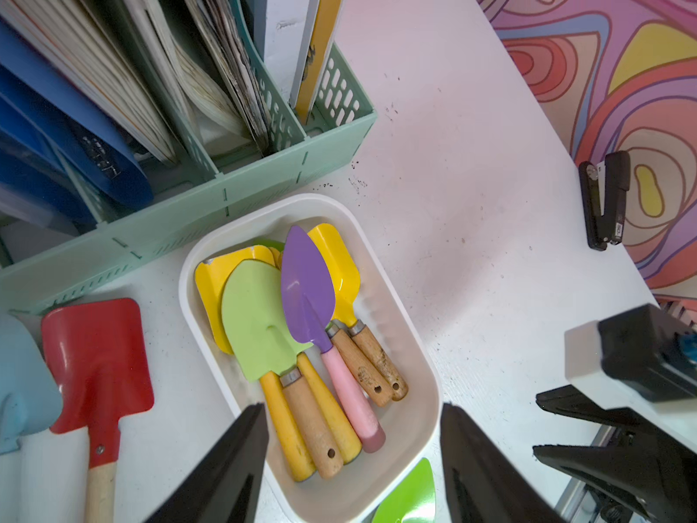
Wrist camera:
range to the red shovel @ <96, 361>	24cm
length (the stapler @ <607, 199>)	14cm
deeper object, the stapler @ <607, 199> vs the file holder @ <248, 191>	The stapler
